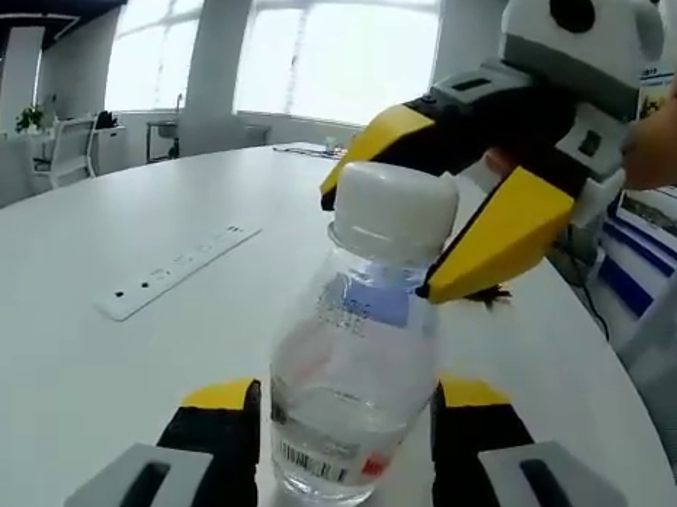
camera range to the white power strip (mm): 324
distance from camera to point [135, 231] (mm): 402
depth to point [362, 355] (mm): 76
